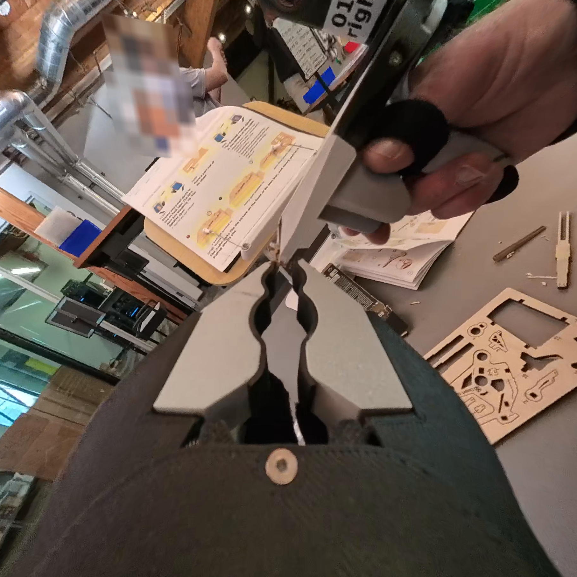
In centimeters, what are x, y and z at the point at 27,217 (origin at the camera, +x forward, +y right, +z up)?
(205.1, -214.1, 58.2)

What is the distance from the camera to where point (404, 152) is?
12.5 centimetres

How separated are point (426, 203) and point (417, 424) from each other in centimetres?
13.7

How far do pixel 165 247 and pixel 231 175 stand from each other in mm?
172

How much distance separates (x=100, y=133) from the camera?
3.679 metres

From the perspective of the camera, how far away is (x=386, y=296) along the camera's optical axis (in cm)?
37.0

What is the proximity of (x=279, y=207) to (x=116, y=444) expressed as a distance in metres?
0.376

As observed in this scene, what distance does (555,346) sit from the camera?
20.6cm

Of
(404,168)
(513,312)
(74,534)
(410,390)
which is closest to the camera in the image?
(74,534)

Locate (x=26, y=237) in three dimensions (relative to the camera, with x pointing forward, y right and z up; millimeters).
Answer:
(3652, -3816, 740)

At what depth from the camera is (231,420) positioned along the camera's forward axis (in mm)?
69

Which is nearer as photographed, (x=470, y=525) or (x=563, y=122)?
(x=470, y=525)

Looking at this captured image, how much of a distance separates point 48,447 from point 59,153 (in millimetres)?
3351

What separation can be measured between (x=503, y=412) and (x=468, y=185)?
0.178 metres

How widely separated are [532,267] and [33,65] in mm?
4638

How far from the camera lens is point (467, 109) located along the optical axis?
0.424 feet

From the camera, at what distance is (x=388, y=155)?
0.402ft

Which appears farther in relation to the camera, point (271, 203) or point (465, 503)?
point (271, 203)

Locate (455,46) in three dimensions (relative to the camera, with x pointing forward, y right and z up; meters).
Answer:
(0.119, 0.076, 0.111)

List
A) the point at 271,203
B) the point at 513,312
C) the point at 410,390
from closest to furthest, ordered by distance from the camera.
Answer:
the point at 410,390, the point at 513,312, the point at 271,203

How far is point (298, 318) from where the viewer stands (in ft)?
0.361

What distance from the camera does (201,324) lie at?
0.088m
